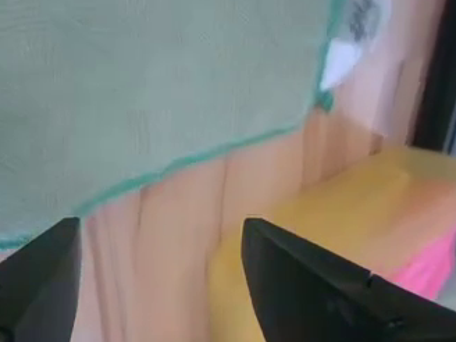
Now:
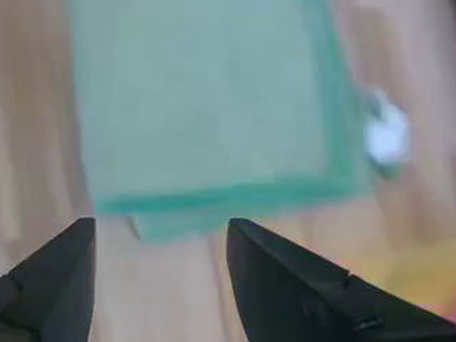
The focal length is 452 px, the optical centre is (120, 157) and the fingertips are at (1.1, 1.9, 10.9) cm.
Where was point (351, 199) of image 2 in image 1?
[279, 137]
